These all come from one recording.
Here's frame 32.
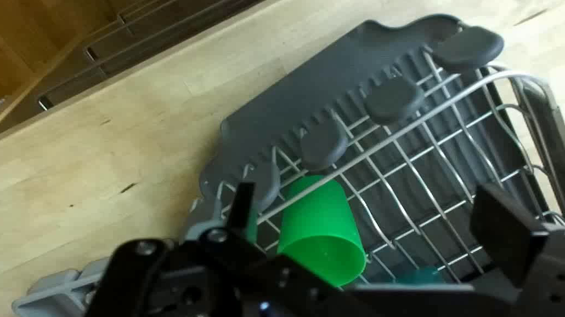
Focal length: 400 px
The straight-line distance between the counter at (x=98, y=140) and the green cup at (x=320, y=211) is 236 millimeters.
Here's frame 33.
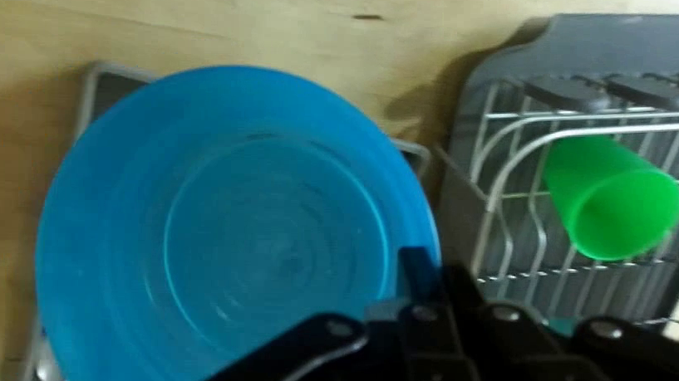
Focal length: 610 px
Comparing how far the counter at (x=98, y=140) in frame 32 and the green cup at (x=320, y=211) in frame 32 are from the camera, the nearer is the green cup.
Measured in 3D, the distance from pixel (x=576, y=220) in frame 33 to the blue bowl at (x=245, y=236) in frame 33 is 326 millimeters.
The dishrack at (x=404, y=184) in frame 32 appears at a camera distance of 433 millimeters.
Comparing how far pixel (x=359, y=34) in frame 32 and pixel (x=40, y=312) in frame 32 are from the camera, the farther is pixel (x=40, y=312) in frame 32.
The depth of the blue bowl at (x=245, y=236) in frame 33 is 203 millimeters.
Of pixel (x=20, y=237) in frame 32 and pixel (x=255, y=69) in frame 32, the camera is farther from pixel (x=20, y=237) in frame 32.
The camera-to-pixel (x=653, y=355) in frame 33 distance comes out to 112 millimeters.
